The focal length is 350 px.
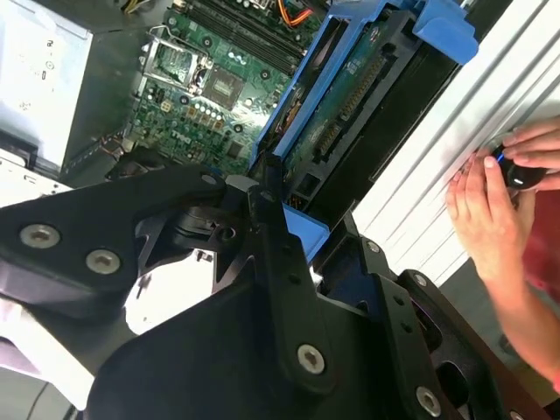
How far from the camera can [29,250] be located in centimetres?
6.1

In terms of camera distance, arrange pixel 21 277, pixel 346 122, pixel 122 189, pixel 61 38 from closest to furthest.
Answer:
pixel 21 277 < pixel 122 189 < pixel 346 122 < pixel 61 38

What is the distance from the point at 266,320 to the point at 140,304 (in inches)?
25.15

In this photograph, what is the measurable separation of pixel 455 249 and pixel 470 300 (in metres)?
1.38

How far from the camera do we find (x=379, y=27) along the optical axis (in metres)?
0.12

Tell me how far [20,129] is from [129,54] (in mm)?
126

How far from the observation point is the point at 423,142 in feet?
1.52

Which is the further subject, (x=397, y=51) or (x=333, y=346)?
(x=397, y=51)

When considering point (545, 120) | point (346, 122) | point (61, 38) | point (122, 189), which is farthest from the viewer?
point (545, 120)

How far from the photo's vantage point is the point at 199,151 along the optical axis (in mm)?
463

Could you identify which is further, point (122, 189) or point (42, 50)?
point (42, 50)

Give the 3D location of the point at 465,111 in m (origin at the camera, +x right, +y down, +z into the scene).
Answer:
(0.239, -0.124, 0.440)

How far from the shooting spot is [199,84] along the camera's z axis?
419 millimetres

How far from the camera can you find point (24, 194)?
328 mm

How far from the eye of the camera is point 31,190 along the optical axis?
325 millimetres

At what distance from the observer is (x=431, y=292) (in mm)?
114

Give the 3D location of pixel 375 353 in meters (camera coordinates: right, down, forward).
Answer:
(0.023, 0.034, 0.080)

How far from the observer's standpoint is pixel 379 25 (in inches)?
4.61

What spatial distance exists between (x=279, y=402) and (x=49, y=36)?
0.33 m

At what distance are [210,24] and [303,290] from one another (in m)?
0.39

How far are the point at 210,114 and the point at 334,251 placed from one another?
0.35m

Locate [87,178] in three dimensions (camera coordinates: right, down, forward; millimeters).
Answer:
(-203, -32, 365)

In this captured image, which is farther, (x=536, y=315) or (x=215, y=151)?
(x=536, y=315)
